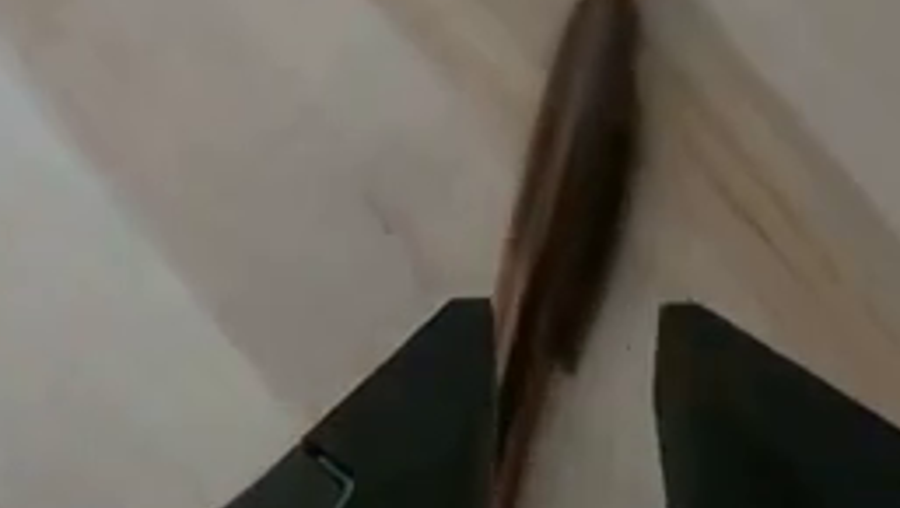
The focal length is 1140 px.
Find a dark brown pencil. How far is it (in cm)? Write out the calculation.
Pixel: (565, 176)
Edges: (505, 254), (604, 279)
Apparent span = √((604 − 505)² + (279 − 254)²) = 102 px
Physical span ≈ 1.4 cm
Depth = focal length × physical span / apparent span = 1140 × 1.4 / 102 = 15.6 cm
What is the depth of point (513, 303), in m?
0.161
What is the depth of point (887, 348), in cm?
16.3
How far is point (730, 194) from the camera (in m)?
0.164
